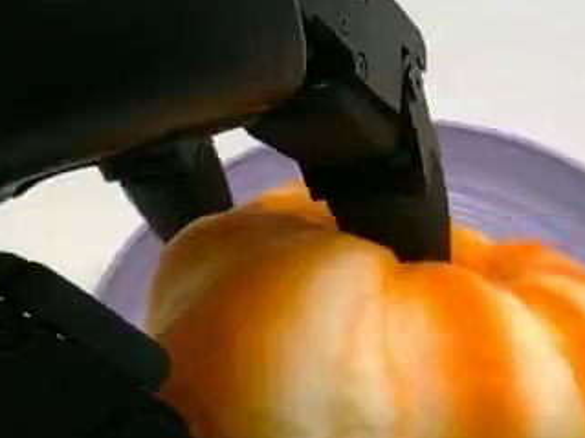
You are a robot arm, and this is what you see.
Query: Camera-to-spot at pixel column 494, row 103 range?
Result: Roughly 0.314 metres from the viewpoint.
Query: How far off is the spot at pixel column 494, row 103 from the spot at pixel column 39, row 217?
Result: Best guess: 0.198 metres.
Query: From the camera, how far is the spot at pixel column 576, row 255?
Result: Somewhere near 0.247 metres.
